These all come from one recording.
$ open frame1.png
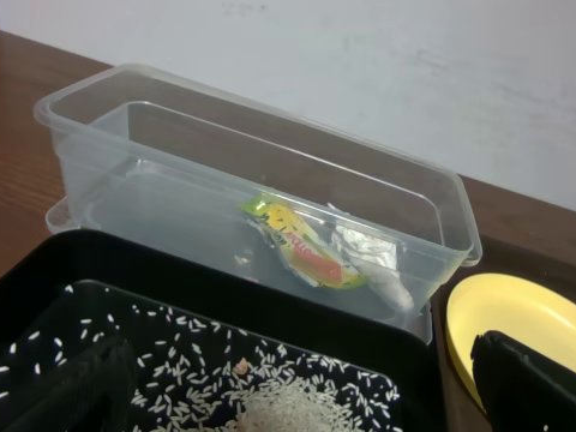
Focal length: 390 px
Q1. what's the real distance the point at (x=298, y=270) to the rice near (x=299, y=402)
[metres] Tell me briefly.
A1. Best guess: 0.090 m.

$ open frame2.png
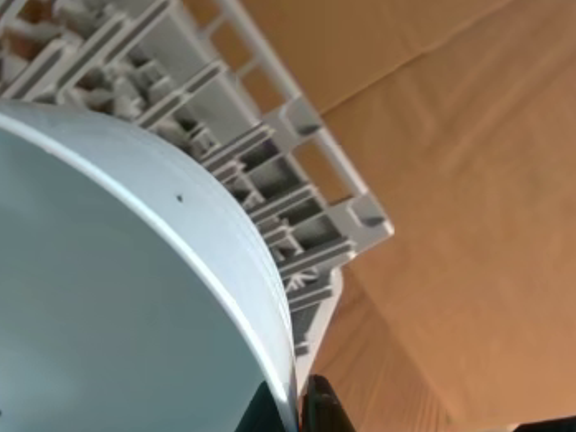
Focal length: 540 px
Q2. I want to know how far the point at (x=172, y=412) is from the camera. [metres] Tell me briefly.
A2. Looks like 0.139 m.

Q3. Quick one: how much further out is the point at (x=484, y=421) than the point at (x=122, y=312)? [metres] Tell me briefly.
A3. Roughly 0.490 m.

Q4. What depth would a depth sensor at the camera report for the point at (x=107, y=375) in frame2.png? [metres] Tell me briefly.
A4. Estimated at 0.141 m.

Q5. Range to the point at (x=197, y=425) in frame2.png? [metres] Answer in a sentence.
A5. It's 0.136 m away.

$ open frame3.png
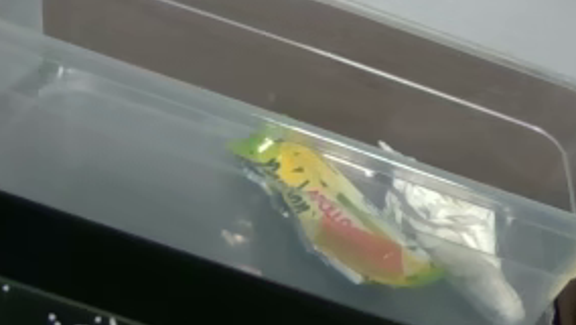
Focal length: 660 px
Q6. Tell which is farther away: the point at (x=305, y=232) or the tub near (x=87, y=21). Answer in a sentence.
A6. The tub near (x=87, y=21) lies farther out.

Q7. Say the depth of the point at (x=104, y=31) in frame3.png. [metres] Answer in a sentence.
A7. The camera is 0.398 m from the point at (x=104, y=31) in frame3.png.

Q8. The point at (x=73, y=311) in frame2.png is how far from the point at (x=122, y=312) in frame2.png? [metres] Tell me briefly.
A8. ~0.014 m

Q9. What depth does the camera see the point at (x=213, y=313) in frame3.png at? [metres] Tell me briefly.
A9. Roughly 0.280 m from the viewpoint.

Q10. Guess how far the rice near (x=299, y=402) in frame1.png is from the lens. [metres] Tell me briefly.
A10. Estimated at 0.249 m.

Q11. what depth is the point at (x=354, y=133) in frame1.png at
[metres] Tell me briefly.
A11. Close to 0.598 m.

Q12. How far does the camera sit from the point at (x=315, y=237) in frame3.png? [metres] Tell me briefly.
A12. Around 0.288 m.

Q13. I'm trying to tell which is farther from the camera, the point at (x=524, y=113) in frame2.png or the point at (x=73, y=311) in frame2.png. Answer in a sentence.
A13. It's the point at (x=524, y=113) in frame2.png.

